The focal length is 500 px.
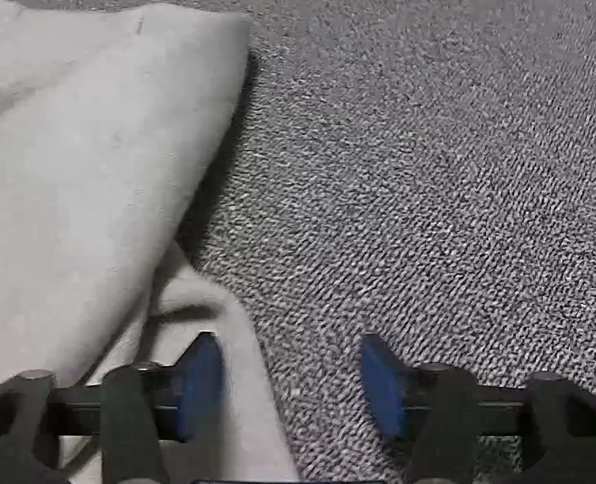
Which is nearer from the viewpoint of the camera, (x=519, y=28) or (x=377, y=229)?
(x=377, y=229)

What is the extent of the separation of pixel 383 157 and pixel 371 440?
0.111 metres

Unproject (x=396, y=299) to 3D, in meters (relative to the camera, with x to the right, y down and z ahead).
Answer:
(0.033, 0.019, 0.172)

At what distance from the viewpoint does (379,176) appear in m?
0.200

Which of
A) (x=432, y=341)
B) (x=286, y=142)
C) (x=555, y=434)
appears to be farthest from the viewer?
(x=286, y=142)

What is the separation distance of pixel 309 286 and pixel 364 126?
79mm

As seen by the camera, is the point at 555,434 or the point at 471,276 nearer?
the point at 555,434

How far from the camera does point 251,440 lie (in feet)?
0.471

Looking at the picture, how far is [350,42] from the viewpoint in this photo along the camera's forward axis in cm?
24.9

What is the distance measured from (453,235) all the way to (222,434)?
10.6 cm

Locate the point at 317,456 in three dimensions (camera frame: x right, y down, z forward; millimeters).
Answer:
(6, 64, 146)

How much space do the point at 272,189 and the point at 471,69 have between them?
11.9 cm

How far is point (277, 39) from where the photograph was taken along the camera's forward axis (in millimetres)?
254

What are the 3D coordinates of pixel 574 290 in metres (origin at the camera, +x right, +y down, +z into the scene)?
(0.100, 0.018, 0.168)

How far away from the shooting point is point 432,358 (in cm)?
15.9

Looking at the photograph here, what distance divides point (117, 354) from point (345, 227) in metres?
0.092

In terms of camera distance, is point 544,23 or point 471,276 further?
point 544,23

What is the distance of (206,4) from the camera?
0.911 ft

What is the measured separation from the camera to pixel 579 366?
0.503 feet

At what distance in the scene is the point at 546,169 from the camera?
19.8 centimetres

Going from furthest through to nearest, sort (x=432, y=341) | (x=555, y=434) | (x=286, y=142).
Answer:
(x=286, y=142) > (x=432, y=341) > (x=555, y=434)

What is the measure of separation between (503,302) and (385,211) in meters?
0.055

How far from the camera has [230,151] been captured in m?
0.212
